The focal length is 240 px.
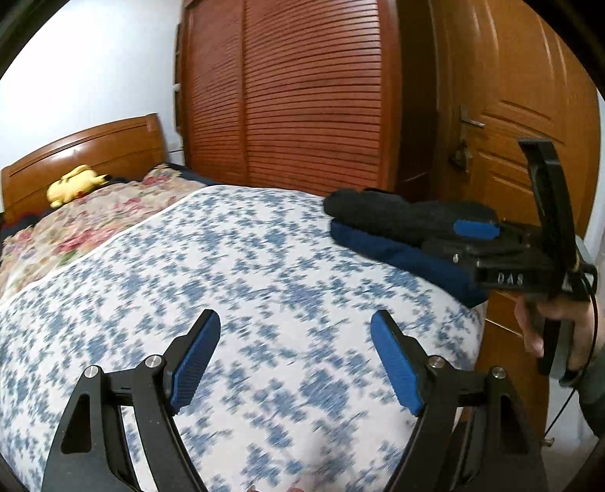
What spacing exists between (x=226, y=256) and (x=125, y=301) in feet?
0.767

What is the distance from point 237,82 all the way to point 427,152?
84.2 centimetres

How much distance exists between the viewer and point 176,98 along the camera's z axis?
1362mm

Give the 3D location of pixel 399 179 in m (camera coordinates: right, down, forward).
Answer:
(0.282, -0.193, 0.637)

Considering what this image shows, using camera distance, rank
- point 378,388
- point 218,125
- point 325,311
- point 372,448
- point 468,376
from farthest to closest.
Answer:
1. point 218,125
2. point 325,311
3. point 378,388
4. point 372,448
5. point 468,376

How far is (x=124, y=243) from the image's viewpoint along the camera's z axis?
1.723 feet

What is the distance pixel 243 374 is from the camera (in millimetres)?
251

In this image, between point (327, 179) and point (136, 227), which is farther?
point (327, 179)

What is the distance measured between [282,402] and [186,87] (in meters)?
1.678

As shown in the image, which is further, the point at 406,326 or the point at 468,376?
the point at 406,326

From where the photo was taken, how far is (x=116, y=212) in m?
0.802

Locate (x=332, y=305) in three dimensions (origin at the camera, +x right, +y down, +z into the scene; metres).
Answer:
(0.046, 0.090, 0.356)

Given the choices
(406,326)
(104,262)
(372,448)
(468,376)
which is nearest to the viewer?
(468,376)

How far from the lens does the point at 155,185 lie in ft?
3.573

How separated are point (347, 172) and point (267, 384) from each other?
62.2cm

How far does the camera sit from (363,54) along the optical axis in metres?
0.483

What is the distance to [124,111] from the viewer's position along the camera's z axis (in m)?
1.156

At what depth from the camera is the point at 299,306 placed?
0.364m

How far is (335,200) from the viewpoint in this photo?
0.437 meters

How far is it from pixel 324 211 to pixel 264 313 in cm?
22.4

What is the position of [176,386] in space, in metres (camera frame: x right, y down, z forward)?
(-0.043, 0.048, 0.063)

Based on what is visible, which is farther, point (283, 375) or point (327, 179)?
point (327, 179)

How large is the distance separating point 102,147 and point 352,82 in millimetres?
1593
